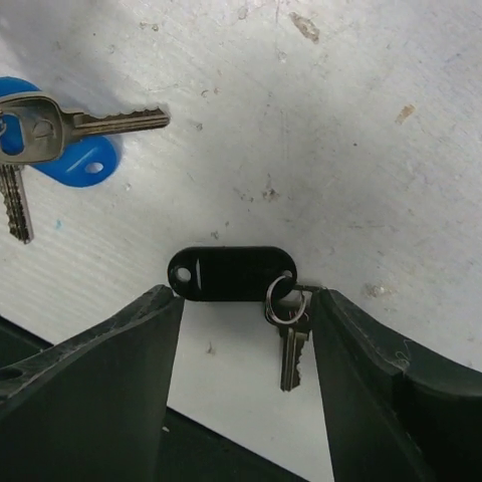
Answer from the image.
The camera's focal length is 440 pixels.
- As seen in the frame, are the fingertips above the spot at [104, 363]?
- Yes.
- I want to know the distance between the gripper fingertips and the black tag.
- About 1.8 cm.
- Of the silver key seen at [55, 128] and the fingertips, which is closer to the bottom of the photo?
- The fingertips.
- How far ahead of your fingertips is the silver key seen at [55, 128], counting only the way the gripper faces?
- About 2.6 cm.
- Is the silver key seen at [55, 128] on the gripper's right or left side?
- Left.
